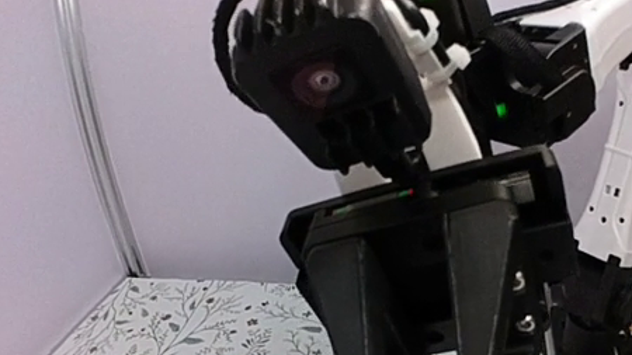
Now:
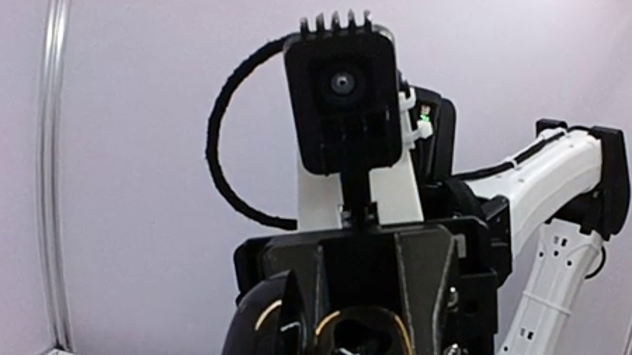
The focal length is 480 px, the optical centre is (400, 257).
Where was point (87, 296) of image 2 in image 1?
[151, 218]
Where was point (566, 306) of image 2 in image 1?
out of view
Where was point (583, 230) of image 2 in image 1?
out of view
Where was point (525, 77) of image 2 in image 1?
out of view
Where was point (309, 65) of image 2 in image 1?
moved
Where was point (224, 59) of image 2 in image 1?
out of view
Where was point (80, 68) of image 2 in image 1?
out of view
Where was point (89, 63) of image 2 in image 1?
out of view
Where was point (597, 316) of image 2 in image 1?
out of view
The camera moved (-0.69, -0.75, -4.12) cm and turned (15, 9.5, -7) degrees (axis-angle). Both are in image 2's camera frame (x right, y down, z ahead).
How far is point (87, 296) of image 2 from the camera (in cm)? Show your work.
Match in image 1: (151, 218)
Lens distortion: too large to triangulate
Estimated depth ≈ 74.4 cm
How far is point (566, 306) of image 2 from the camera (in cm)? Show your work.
Match in image 1: out of view, so can't triangulate
Estimated depth ≈ 47.7 cm
